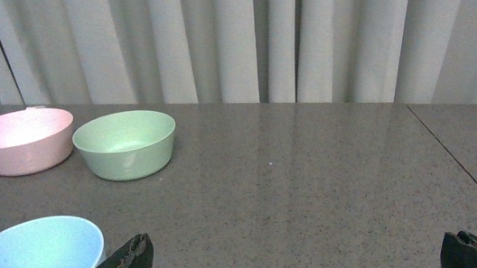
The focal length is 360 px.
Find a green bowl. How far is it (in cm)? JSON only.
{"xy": [104, 144], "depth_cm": 46.2}
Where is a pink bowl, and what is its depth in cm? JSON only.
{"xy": [19, 147], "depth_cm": 39.7}
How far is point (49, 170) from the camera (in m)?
0.432
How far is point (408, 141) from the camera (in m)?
0.501
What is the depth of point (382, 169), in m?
0.434
